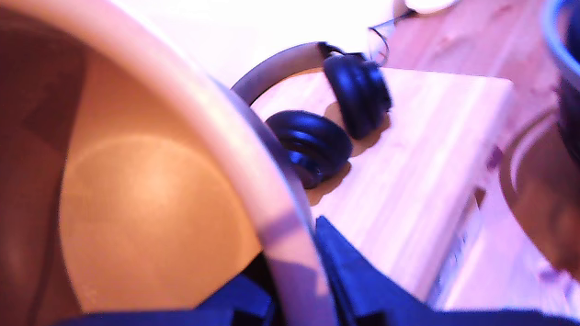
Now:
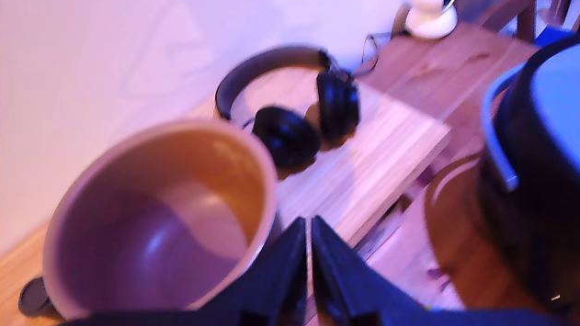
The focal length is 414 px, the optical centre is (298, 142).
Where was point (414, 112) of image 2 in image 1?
[456, 75]
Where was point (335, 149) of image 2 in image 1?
[372, 148]
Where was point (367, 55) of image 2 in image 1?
[374, 50]
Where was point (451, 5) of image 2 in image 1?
out of view
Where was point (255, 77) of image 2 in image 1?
[256, 99]
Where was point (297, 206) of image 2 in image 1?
[345, 231]
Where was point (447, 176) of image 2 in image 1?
[518, 151]
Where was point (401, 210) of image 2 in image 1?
[477, 206]
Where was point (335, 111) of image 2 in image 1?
[358, 98]
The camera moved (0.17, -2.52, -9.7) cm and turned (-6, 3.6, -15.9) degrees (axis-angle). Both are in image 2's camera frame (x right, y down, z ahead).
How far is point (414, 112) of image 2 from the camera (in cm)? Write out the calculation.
In image 1: (456, 75)
Lens distortion: small
With the camera's turn undone = (456, 75) rotated by (6, -3.6, 15.9) degrees = (448, 75)
Shift in y = 75 - 112 = -37 px
Pixels from centre = 75 - 142 = -67 px
Depth = (focal length · move down - pixels from centre · move ahead) / shift = (414 · (-2.52) - (-67) · (-9.7)) / (-37) = (-1043.28 - 649.9) / (-37) = -1693.18 / (-37) = 45.8 cm
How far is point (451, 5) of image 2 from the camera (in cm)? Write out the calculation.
In image 1: out of view, so can't triangulate
Depth by eye ≈ 71.5 cm
